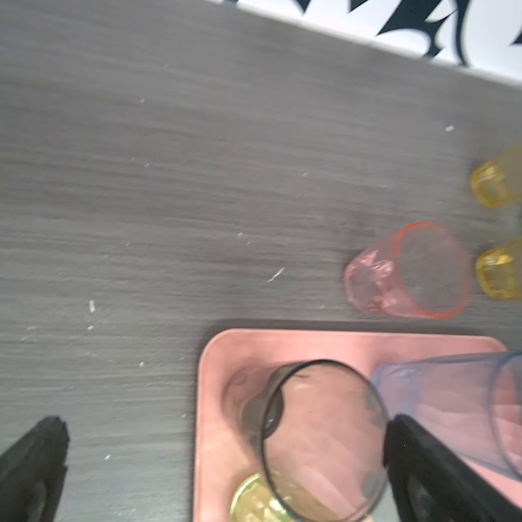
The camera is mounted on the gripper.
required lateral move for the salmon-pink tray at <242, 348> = right
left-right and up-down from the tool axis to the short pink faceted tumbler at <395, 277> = right: 15 centimeters / down: 7 centimeters
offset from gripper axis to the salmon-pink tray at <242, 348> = right: 2 centimeters / down: 14 centimeters
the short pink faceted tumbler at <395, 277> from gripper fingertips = 25 centimeters
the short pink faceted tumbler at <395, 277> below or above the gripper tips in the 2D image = above
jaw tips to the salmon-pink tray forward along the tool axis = 19 centimeters
